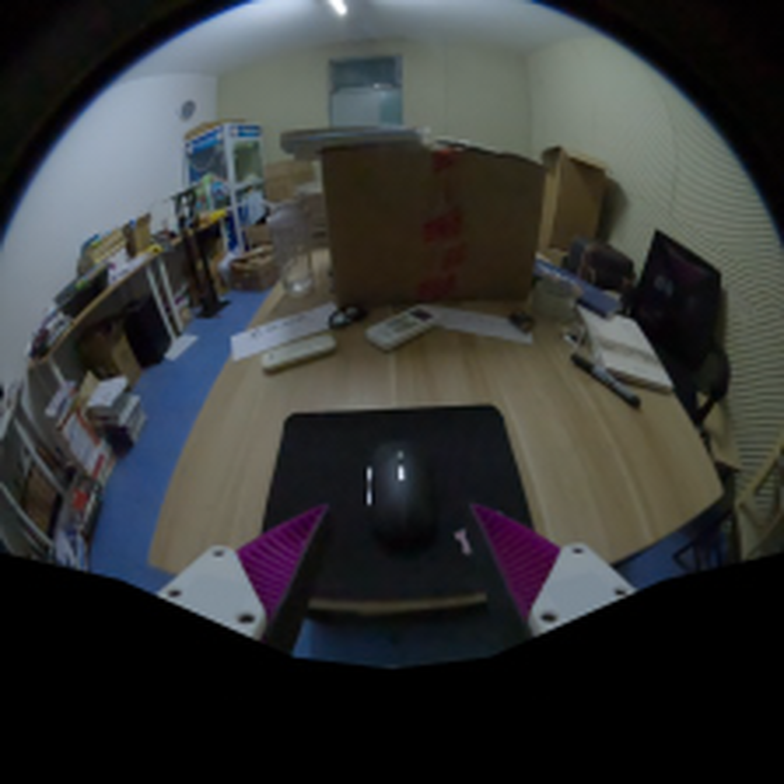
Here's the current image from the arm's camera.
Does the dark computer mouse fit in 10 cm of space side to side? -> Yep
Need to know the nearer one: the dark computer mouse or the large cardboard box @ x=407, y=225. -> dark computer mouse
